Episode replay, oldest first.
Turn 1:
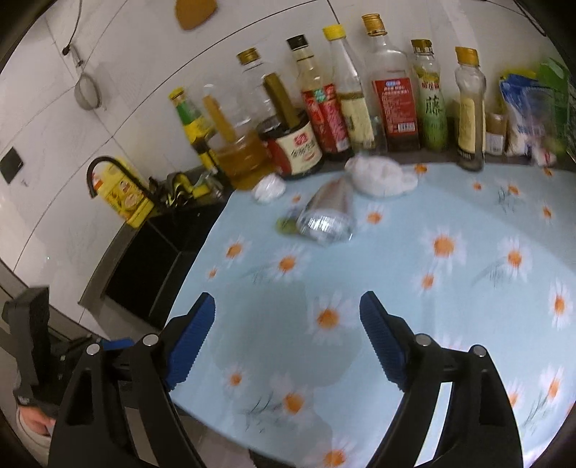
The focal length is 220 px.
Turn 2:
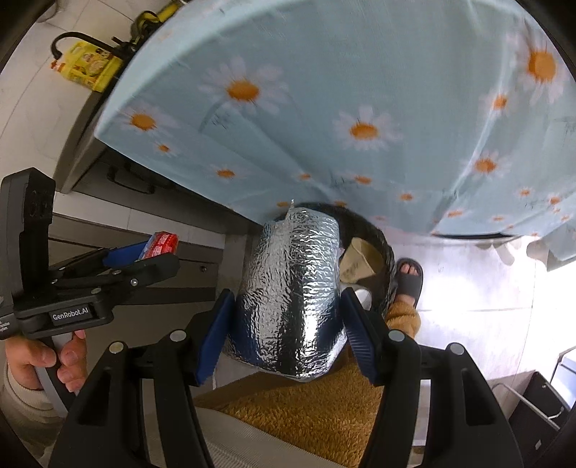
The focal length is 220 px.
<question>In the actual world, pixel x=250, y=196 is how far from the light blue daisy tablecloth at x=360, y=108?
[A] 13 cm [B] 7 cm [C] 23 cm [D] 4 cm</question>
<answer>C</answer>
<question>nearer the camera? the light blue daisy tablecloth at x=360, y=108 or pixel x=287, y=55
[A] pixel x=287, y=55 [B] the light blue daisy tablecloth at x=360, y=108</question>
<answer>A</answer>
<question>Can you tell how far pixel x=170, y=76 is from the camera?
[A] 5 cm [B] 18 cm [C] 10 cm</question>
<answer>C</answer>
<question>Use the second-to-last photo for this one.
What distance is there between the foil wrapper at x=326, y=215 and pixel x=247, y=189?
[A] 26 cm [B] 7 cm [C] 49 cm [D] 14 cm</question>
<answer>A</answer>
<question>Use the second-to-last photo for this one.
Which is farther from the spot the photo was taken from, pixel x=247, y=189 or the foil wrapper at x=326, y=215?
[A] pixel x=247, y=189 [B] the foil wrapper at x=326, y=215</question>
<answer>A</answer>
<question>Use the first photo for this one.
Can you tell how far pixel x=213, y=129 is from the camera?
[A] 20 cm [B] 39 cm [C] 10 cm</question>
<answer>B</answer>
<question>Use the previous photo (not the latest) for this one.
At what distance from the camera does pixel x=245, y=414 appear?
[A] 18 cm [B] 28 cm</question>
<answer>A</answer>
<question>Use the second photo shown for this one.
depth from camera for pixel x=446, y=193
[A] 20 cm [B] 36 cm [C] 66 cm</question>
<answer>A</answer>
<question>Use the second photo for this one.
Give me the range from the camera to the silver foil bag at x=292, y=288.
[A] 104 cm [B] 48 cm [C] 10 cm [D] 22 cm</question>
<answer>C</answer>
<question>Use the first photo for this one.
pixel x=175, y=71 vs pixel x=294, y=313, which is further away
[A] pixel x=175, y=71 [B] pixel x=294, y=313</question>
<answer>A</answer>
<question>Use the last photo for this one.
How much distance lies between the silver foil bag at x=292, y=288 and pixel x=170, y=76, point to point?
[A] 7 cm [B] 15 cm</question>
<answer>B</answer>
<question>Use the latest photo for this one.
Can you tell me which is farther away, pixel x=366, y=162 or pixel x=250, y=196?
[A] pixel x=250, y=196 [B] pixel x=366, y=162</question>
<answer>A</answer>
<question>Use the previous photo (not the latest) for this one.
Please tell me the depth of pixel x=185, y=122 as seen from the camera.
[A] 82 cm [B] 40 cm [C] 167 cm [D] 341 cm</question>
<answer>B</answer>
